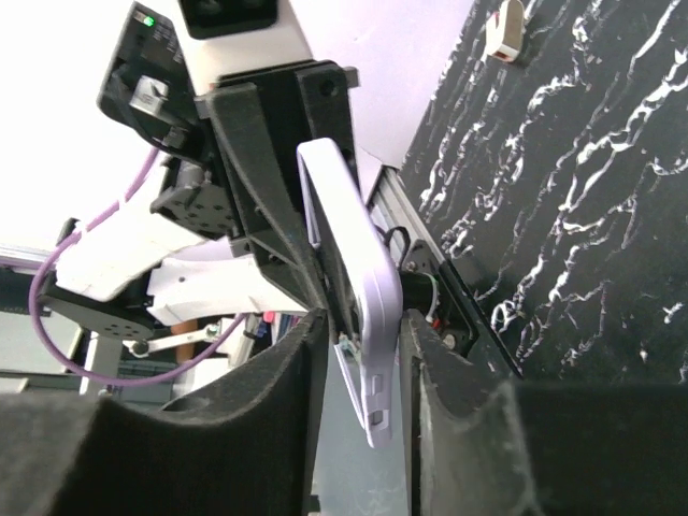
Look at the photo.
the case at (355, 246) fingertip range - 3 centimeters.
